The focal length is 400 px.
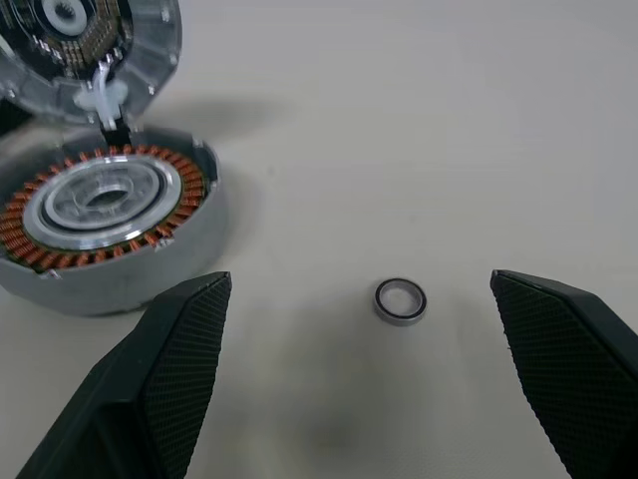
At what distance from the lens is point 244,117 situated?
0.752 ft

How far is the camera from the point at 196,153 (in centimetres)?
17.6

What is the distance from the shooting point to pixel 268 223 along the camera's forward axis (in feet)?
0.563

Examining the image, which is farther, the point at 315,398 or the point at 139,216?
the point at 139,216

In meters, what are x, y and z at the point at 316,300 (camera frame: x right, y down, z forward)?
(0.001, 0.022, 0.144)

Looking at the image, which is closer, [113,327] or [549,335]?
[549,335]

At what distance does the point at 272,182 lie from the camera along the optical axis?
0.190 metres

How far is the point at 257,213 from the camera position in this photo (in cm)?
17.6

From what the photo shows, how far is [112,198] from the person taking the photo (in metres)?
0.165

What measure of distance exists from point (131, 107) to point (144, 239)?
0.077 m

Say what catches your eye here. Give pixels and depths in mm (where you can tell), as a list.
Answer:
- beige table (418, 130)
- lid (94, 41): 168 mm
- small loose ring (399, 299)
- motor housing (105, 226): 146 mm

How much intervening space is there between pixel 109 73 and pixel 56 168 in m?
0.048

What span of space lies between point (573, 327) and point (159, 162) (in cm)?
16.2

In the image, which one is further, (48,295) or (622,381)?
(48,295)

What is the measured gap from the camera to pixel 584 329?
0.221 ft

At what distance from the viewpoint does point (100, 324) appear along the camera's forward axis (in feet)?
0.461

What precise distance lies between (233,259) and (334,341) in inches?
2.12

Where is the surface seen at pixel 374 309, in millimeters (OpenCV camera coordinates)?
(22, 25, 141)
